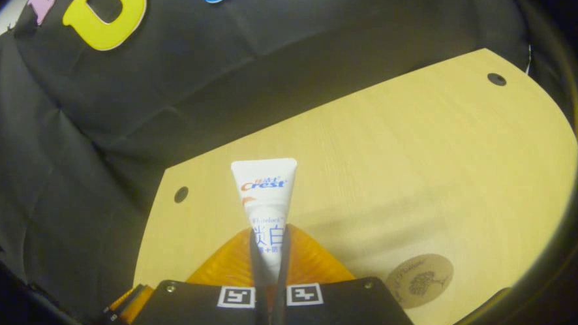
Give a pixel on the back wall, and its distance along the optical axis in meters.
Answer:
[372,34], 0.346 meters

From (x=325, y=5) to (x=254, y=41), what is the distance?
0.175 meters

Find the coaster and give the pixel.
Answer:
(421, 281)

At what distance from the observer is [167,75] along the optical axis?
40.7 cm

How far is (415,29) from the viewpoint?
319mm

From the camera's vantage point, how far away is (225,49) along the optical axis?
37.4 cm

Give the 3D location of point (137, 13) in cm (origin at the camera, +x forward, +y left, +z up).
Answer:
(25.9, 33.4, 37.7)

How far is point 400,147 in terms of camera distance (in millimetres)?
325

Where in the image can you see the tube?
[266,198]

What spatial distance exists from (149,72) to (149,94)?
7.5 cm

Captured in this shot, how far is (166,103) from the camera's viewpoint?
470 mm

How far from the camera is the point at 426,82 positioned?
1.226 ft

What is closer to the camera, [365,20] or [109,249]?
[365,20]

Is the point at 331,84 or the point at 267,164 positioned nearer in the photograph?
the point at 267,164

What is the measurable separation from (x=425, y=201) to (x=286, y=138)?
12.57 inches

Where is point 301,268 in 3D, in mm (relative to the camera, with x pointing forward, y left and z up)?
(96, -8, -62)

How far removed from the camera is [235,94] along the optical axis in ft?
1.528

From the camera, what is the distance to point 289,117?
52.5 centimetres

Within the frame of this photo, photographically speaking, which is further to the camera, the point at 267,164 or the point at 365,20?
the point at 365,20

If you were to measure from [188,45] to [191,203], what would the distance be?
1.361 ft
